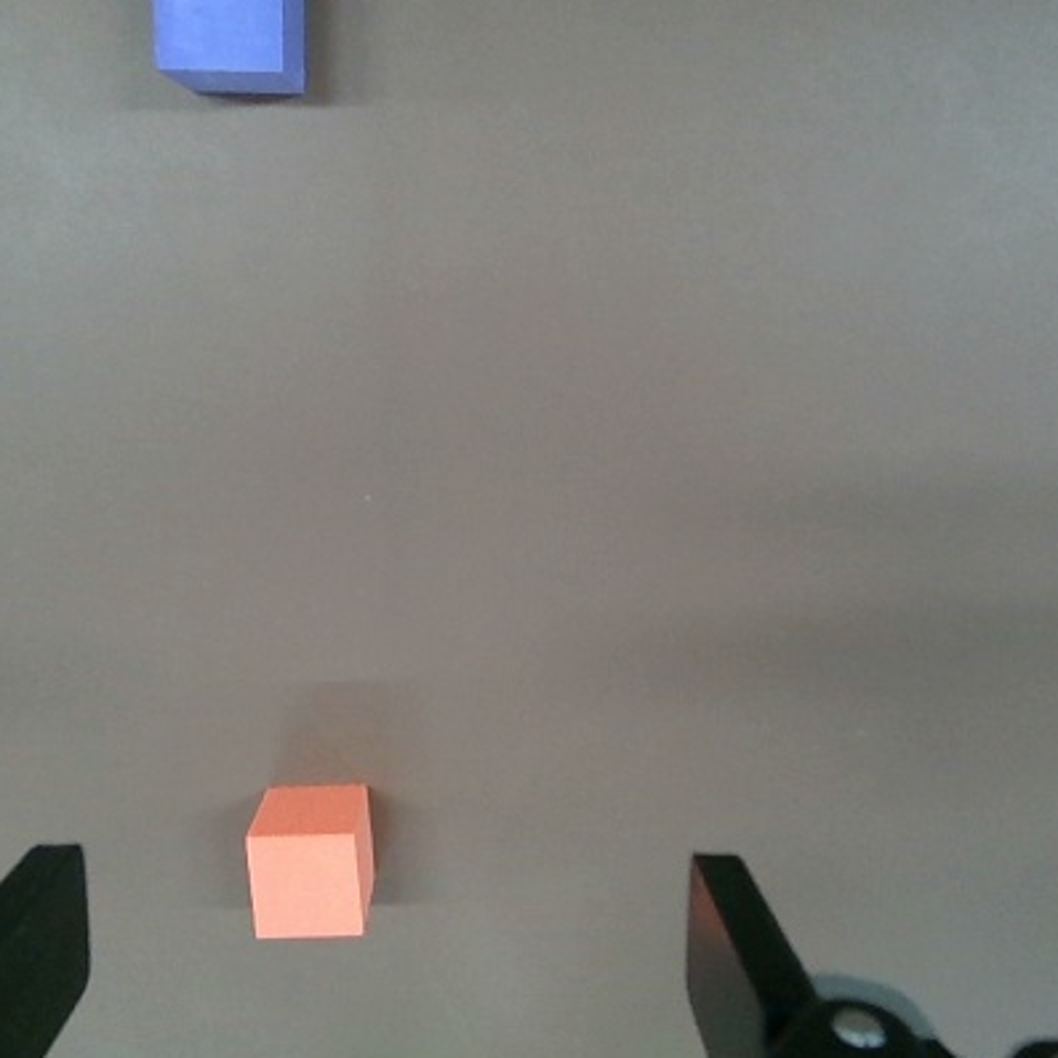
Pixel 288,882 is 5.7 centimetres above the tabletop.
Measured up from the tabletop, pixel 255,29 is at 5.8 centimetres.
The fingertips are 41.7 centimetres off the tabletop.
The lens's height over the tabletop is 56.4 centimetres.
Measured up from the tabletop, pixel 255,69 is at 5.7 centimetres.
